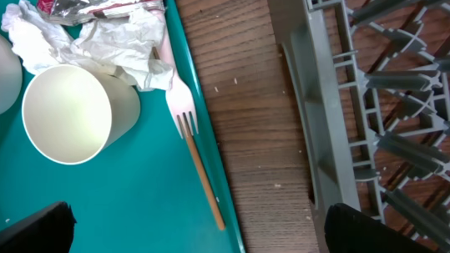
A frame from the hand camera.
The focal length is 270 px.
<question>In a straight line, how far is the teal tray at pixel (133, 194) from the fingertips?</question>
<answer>0.219 metres</answer>
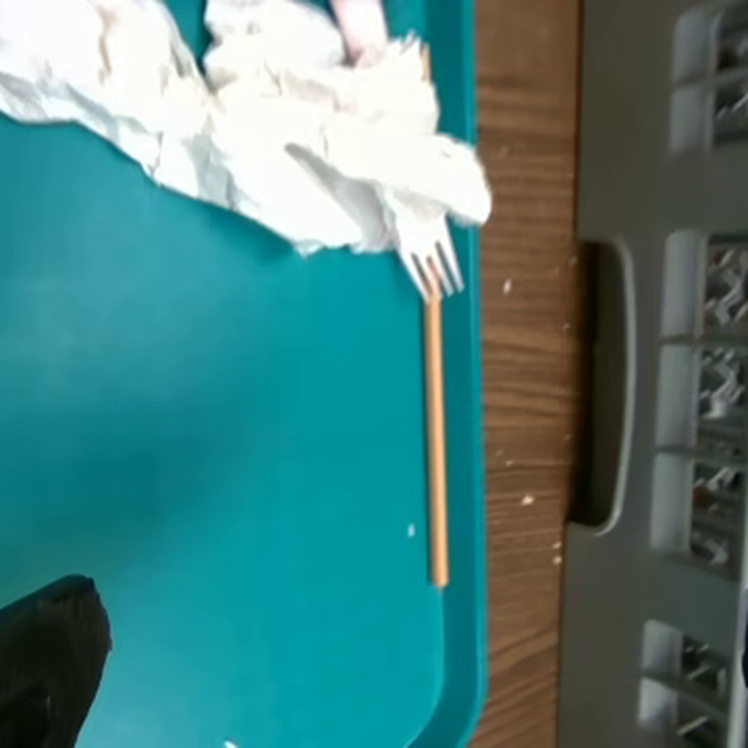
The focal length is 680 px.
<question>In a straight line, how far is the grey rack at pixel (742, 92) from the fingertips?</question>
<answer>0.279 metres</answer>
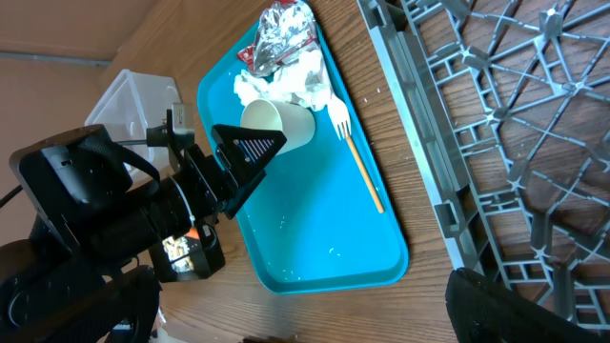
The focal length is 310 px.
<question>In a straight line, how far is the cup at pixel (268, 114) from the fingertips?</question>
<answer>0.328 metres</answer>
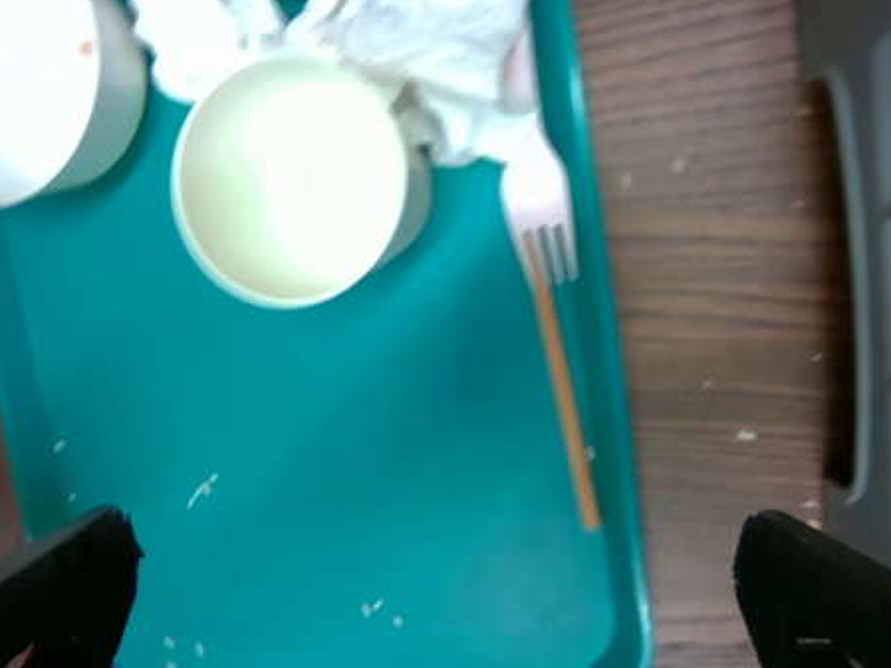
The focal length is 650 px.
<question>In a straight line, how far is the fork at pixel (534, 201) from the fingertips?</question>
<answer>0.178 metres</answer>
